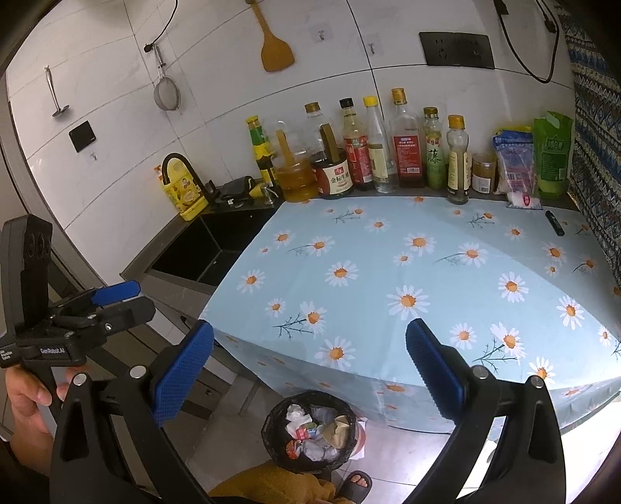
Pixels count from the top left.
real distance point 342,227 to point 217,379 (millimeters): 1084
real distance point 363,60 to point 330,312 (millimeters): 560
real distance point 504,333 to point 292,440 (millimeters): 598
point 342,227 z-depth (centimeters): 51.5
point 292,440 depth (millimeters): 527
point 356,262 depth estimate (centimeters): 42.7
